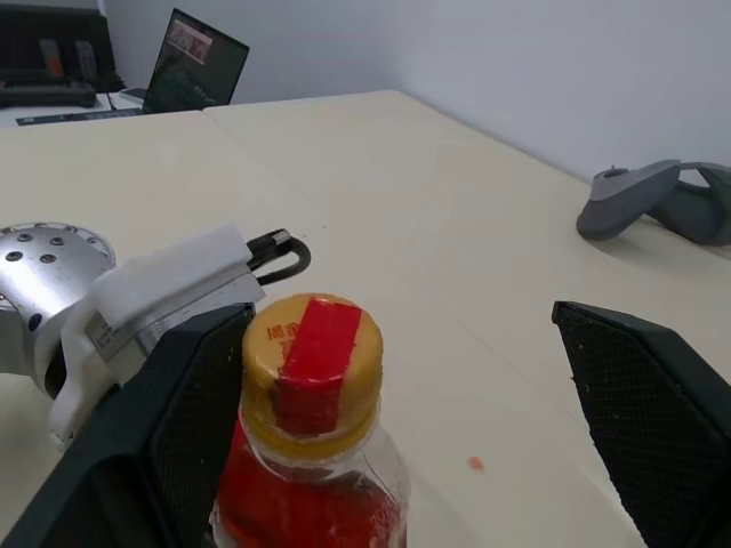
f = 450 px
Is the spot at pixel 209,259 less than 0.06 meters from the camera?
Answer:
no
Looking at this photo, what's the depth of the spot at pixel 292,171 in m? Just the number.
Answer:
0.530
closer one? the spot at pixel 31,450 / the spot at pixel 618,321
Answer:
spot at pixel 618,321
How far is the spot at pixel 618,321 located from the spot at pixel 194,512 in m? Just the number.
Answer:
0.078
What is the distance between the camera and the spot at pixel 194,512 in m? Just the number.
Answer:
0.069
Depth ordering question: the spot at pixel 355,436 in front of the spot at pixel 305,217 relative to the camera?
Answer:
yes
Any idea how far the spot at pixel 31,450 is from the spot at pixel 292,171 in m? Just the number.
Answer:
0.373
